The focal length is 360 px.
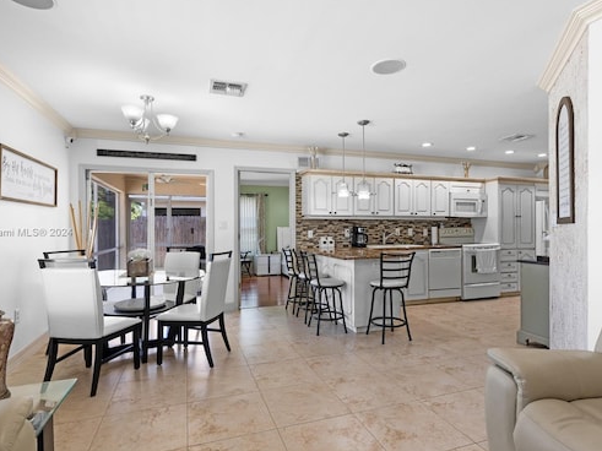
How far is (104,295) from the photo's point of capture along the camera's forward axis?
3.96m

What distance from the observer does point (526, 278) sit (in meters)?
3.70

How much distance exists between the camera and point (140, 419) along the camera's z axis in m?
2.27

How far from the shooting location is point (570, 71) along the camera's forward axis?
8.48 feet

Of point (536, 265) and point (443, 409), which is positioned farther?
point (536, 265)

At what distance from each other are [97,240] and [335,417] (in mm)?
4283

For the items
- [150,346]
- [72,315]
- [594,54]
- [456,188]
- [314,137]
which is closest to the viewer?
[594,54]

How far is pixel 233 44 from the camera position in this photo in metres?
2.64

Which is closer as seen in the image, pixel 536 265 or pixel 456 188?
pixel 536 265

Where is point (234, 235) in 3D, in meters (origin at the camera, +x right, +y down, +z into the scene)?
(-0.98, 0.16, 5.33)

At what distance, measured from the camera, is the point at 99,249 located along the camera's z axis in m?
5.15

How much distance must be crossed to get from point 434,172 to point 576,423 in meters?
5.89

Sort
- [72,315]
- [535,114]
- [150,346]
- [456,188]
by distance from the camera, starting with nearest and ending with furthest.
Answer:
[72,315] < [150,346] < [535,114] < [456,188]

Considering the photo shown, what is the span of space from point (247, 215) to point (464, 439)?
790cm

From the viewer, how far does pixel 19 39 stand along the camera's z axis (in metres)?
2.59

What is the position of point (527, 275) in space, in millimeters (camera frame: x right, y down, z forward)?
(2379, 522, 3689)

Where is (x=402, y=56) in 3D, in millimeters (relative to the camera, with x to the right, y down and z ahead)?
(802, -1321, 2820)

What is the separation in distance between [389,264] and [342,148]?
2.38m

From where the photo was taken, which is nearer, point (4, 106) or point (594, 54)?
point (594, 54)

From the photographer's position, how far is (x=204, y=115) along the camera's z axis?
4263mm

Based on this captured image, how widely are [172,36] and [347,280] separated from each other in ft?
9.99

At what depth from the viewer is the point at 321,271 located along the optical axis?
201 inches

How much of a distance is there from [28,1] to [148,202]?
3259 millimetres
